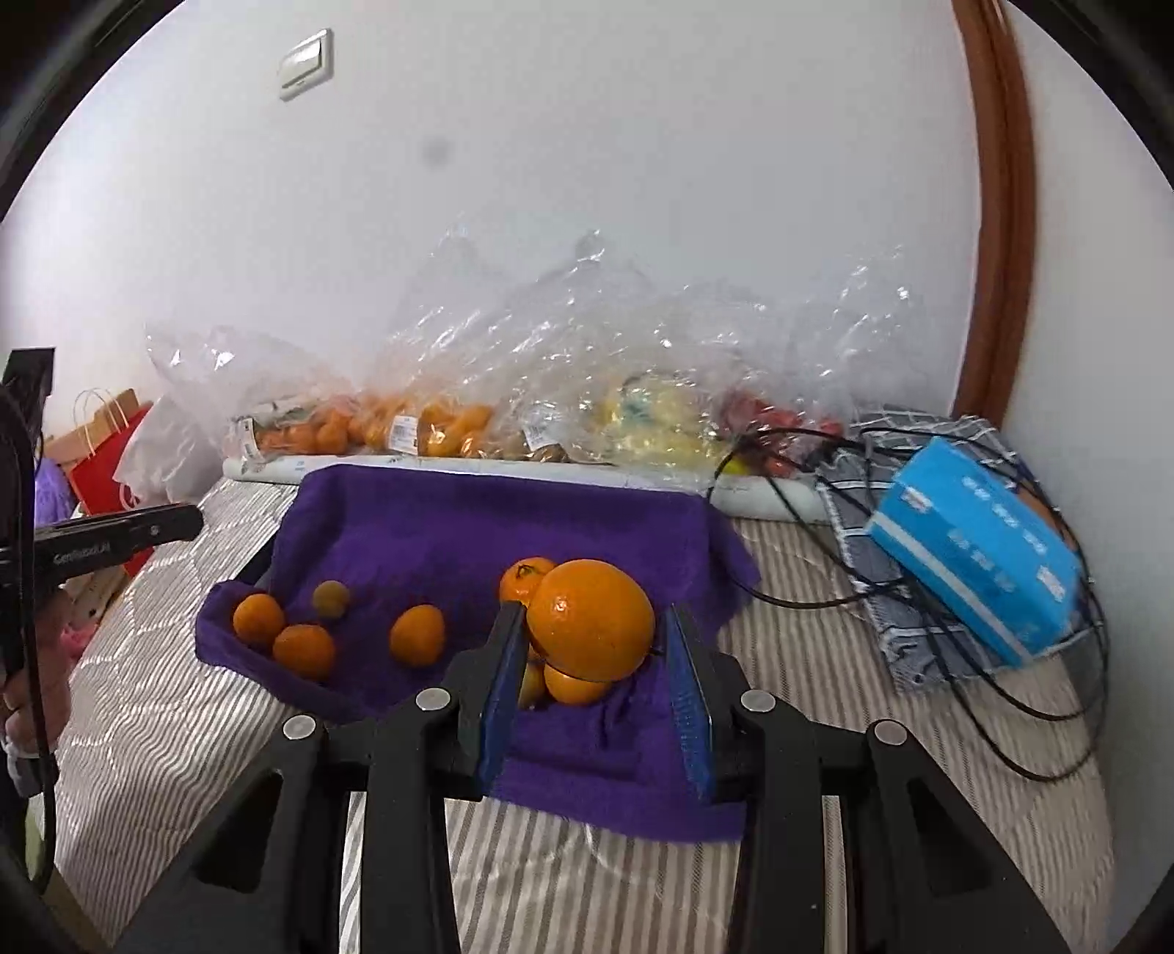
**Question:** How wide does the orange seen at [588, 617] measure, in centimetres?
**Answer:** 3.2 centimetres

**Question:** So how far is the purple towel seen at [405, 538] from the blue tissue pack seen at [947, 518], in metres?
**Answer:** 0.384 metres

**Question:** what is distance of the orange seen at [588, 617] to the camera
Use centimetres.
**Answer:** 10.6 centimetres

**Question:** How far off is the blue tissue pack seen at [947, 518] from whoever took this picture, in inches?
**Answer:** 8.2 inches

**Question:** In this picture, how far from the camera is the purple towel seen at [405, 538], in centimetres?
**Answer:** 34.0 centimetres

